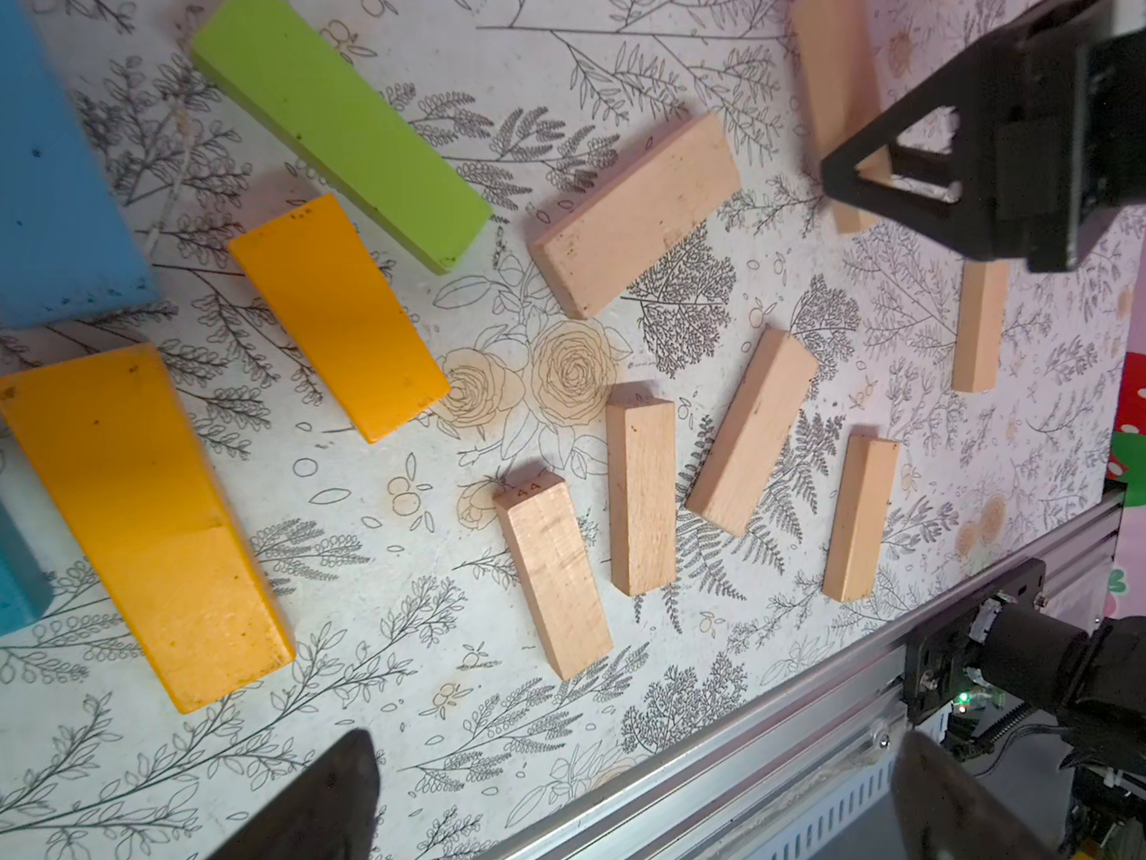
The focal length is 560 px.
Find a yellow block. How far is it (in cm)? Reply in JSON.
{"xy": [92, 414], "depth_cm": 13.1}
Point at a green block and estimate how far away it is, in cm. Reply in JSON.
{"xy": [259, 51], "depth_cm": 13.9}
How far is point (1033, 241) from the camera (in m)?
0.182
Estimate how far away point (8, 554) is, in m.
0.130
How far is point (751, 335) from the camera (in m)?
0.262
